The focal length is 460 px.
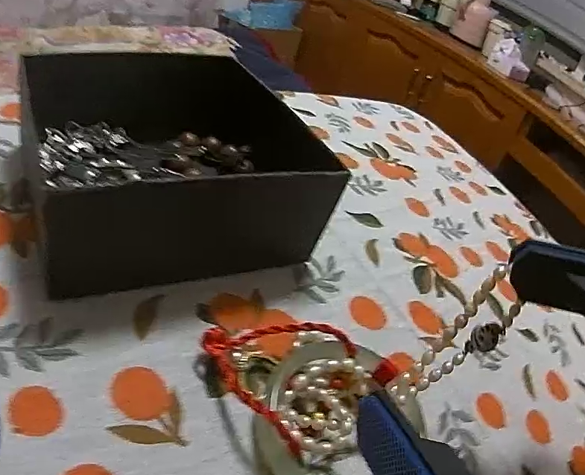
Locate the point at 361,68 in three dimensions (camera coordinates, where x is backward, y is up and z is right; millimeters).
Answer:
(-1691, 647, 290)

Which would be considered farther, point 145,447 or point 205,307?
point 205,307

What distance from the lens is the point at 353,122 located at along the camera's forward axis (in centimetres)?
40.6

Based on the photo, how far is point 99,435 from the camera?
131 millimetres

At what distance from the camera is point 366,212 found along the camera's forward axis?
0.964ft

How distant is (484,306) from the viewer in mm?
266

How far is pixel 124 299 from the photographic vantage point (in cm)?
17.6

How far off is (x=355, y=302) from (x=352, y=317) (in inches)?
0.42

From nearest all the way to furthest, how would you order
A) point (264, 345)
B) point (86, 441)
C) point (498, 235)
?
point (86, 441)
point (264, 345)
point (498, 235)

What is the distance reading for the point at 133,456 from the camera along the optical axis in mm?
130

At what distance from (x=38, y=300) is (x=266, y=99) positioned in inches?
6.17

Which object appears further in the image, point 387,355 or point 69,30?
point 69,30

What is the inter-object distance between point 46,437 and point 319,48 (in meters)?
1.93

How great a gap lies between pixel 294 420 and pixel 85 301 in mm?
94

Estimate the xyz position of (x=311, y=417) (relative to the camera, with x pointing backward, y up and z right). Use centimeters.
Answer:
(-15.4, -6.3, 0.9)

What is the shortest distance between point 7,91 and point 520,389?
100.5cm

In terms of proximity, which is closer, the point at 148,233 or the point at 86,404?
the point at 86,404

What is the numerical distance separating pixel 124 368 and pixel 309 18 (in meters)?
1.98

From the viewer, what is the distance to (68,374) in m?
0.14

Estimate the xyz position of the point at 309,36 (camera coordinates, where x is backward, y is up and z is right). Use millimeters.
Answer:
(-1867, 865, 111)

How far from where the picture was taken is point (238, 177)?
16.5cm

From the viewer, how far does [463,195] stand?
0.38 m

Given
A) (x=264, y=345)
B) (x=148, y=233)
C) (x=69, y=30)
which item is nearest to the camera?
(x=148, y=233)
